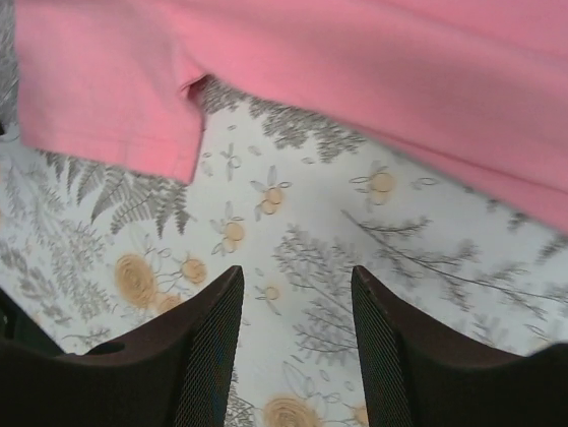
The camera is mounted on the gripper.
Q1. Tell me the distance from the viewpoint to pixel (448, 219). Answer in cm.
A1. approximately 18 centimeters

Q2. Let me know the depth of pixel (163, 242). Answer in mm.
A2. approximately 270 millimeters

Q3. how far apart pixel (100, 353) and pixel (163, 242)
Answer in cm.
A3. approximately 21 centimeters

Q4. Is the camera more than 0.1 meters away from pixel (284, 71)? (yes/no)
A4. yes

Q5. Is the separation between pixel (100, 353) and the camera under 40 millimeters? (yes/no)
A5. no

